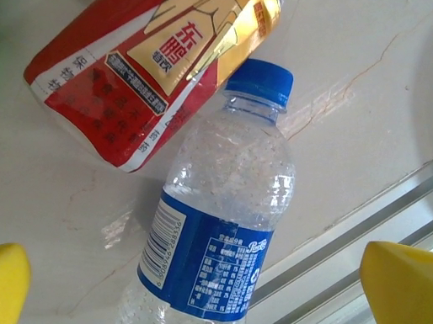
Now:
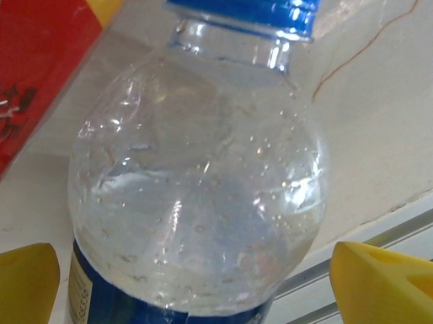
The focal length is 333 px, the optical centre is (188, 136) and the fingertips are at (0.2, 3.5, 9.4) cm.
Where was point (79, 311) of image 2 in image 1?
[171, 238]
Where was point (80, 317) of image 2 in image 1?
[171, 242]
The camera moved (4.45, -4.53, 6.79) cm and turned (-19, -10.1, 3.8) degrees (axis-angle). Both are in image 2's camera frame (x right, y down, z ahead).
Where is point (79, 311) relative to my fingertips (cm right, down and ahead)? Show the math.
In image 1: (171, 238)
Lens distortion: small
Without the rotation = (171, 238) rotated by (19, 10.1, -3.8) degrees = (233, 124)
Shift in y = 124 - 311 = -187 px
Pixels from centre = 124 - 136 = -12 px
Depth = (focal length · move down - pixels from centre · move ahead) / shift = (333 · (-4.53) - (-12) · 6.79) / (-187) = (-1508.49 - (-81.48)) / (-187) = -1427.01 / (-187) = 7.6 cm
Right of the camera = (x - centre x) · depth / focal length = (79 - 188) · 7.6 / 333 = -2.5 cm
Down from the camera = (y - centre y) · depth / focal length = (311 - 136) · 7.6 / 333 = 4.0 cm
Offset = (right, down, depth) - fingertips = (-2.5, 4.0, 7.6) - (0.2, 3.5, 9.4) = (-2.7, 0.5, -1.8) cm
Between the fingers? maybe
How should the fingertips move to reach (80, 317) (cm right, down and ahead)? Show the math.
In image 1: (171, 242)
Lens distortion: small
Without the rotation = (171, 242) rotated by (19, 10.1, -3.8) degrees = (233, 127)
Shift in y = 127 - 317 = -190 px
Pixels from centre = 127 - 136 = -9 px
Depth = (focal length · move down - pixels from centre · move ahead) / shift = (333 · (-4.53) - (-9) · 6.79) / (-190) = (-1508.49 - (-61.11)) / (-190) = -1447.38 / (-190) = 7.6 cm
Right of the camera = (x - centre x) · depth / focal length = (80 - 188) · 7.6 / 333 = -2.5 cm
Down from the camera = (y - centre y) · depth / focal length = (317 - 136) · 7.6 / 333 = 4.1 cm
Offset = (right, down, depth) - fingertips = (-2.5, 4.1, 7.6) - (0.2, 3.5, 9.4) = (-2.7, 0.6, -1.8) cm
Between the fingers? maybe
